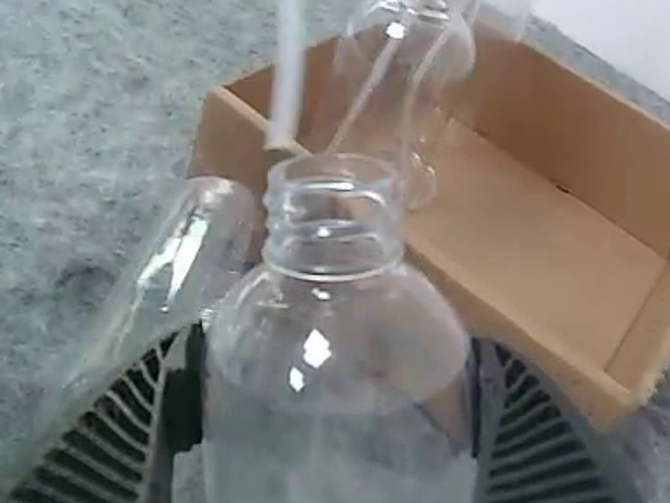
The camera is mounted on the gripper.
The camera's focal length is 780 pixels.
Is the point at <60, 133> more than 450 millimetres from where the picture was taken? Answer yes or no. no
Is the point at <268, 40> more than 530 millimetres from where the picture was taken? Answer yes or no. no
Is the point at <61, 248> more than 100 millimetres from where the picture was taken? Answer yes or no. yes
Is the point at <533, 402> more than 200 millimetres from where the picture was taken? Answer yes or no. no
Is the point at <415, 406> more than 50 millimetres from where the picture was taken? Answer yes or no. yes
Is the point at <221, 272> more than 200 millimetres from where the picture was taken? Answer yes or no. yes
